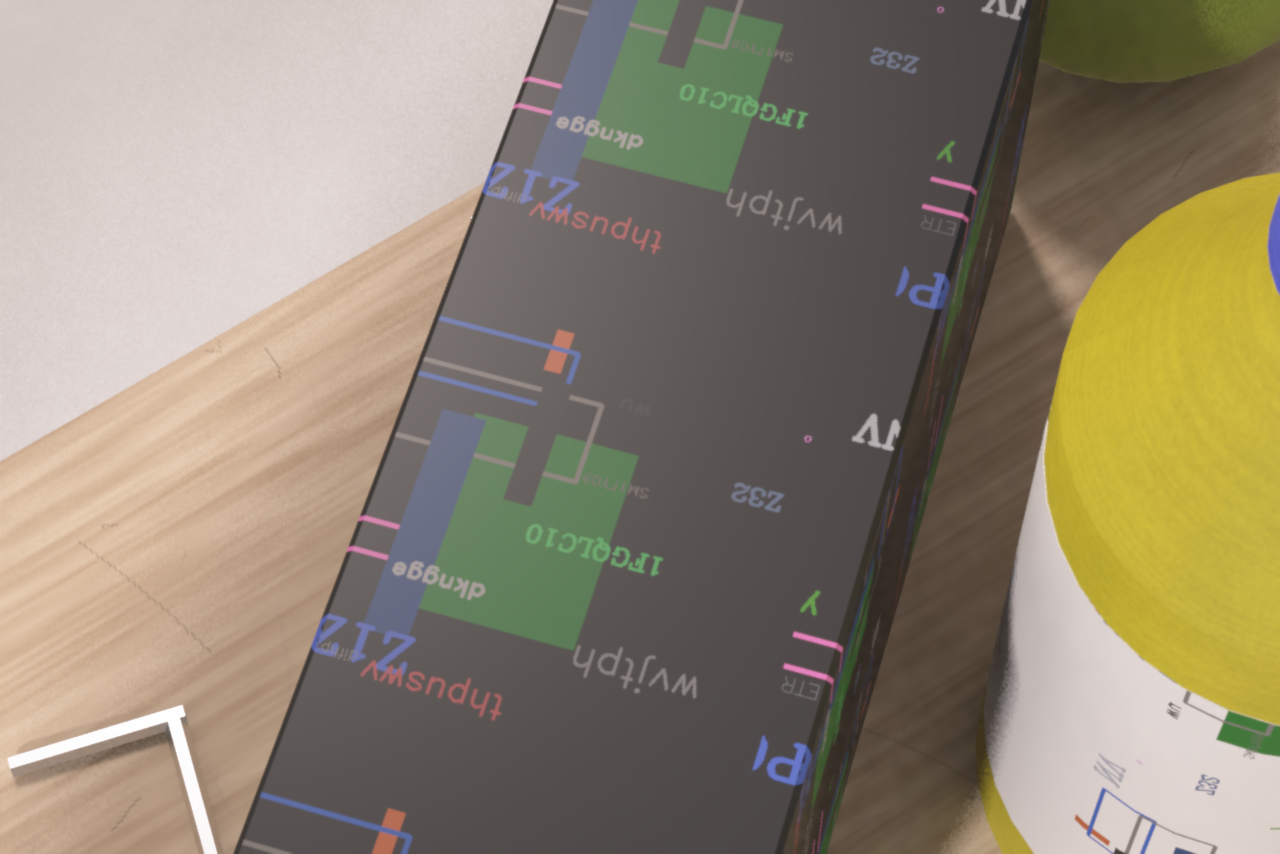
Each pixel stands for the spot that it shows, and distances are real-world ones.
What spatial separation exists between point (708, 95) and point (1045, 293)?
0.114 metres

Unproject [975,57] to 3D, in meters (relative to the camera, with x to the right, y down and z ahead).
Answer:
(0.043, -0.048, 0.405)

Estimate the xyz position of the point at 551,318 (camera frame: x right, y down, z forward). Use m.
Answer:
(-0.011, -0.013, 0.389)

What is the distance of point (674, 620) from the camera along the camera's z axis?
0.370 meters

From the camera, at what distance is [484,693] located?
1.201 feet

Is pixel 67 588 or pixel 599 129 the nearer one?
pixel 599 129

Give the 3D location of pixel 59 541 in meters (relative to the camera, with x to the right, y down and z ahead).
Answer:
(-0.089, 0.018, 0.483)

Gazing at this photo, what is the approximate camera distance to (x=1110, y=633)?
0.370m

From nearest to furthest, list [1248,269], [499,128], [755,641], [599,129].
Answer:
[1248,269] → [755,641] → [599,129] → [499,128]

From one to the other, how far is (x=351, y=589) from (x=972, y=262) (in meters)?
0.108

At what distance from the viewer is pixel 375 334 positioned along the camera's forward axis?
1.636 ft

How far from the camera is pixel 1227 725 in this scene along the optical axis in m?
0.368

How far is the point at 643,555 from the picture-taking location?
37.4 centimetres

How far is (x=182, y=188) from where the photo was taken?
51.2cm

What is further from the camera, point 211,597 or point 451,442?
point 211,597

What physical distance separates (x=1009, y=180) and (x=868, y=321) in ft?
0.312

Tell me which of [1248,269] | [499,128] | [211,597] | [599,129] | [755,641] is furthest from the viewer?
[499,128]

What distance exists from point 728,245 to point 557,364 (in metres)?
0.027

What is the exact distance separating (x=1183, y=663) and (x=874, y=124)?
8.4cm

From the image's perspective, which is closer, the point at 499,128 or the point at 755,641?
the point at 755,641

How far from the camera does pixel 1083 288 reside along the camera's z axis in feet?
1.644

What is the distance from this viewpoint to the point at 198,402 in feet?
1.619

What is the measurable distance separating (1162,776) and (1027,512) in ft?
0.123
